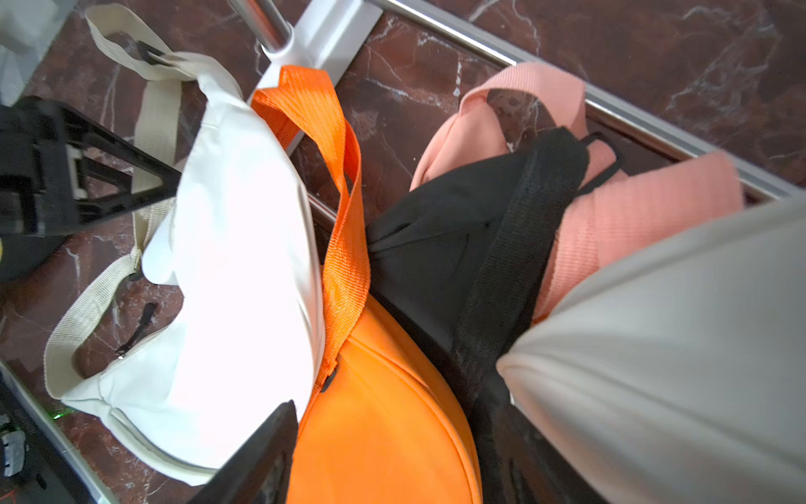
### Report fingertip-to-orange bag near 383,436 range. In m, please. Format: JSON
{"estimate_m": 0.096}

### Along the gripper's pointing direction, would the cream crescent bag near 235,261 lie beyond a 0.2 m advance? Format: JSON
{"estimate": false}

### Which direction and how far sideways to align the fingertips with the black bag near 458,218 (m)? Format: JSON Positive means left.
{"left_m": -0.031}

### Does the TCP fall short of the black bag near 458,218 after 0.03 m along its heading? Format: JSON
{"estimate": true}

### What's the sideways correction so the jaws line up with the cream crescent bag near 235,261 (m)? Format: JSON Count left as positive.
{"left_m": 0.095}

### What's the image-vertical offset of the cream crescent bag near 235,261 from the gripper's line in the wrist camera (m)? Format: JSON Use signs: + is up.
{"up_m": 0.009}

